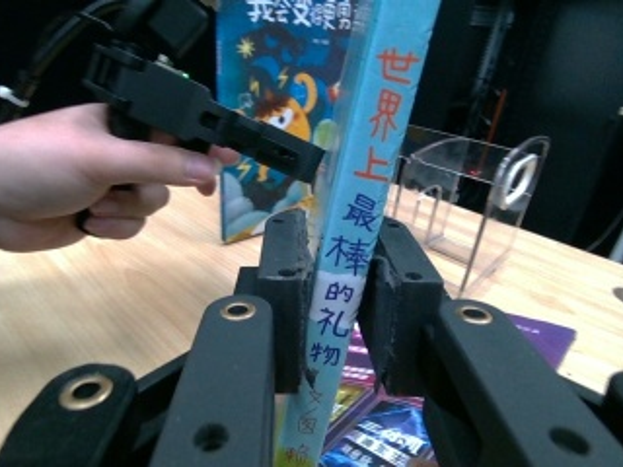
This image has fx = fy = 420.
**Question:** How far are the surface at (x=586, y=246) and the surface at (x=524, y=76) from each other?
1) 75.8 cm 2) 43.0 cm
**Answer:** 1

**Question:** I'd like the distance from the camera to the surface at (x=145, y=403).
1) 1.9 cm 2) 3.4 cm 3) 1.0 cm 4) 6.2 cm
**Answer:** 4

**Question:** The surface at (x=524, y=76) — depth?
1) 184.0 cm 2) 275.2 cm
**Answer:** 1

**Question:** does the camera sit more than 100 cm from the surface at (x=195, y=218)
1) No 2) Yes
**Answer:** 1

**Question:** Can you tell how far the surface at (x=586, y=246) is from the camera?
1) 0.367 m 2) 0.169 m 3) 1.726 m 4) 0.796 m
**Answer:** 3

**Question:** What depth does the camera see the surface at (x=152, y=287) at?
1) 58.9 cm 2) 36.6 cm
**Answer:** 2

